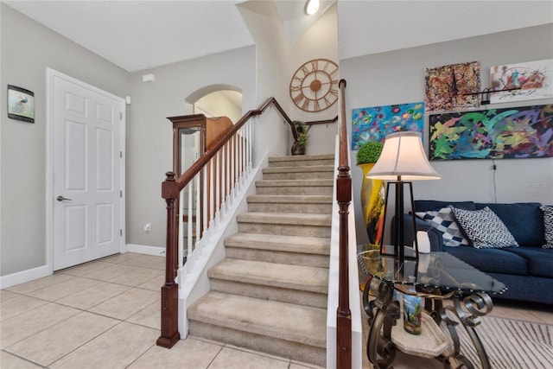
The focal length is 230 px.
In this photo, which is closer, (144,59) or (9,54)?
(9,54)

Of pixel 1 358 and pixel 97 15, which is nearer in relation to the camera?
pixel 1 358

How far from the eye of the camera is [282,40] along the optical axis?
161 inches

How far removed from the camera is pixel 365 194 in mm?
2477

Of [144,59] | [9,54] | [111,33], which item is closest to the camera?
[9,54]

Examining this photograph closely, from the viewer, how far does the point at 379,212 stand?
87.6 inches

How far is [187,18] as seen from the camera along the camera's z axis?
269cm

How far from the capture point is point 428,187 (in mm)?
2895

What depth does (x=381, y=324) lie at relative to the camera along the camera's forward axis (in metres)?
1.23

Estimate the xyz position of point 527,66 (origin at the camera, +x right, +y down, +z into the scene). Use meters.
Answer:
(2.86, -1.34, 2.62)

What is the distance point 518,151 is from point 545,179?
399 mm

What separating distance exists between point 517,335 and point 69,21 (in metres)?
5.08

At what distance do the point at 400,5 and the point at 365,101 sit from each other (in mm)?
1064

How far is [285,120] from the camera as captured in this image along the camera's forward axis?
13.3 feet

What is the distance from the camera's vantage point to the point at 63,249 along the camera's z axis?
9.06ft

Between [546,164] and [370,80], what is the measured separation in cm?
218

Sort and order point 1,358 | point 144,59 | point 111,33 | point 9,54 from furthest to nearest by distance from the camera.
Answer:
point 144,59, point 111,33, point 9,54, point 1,358

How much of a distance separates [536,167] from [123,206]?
17.6ft

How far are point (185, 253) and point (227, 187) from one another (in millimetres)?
1311

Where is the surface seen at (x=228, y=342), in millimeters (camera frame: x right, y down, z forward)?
(-304, 1002, 1458)

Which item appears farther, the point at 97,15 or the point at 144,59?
the point at 144,59

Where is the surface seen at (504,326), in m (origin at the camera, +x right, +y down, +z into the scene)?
(1.71, 1.06, 1.73)

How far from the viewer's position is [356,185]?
321cm
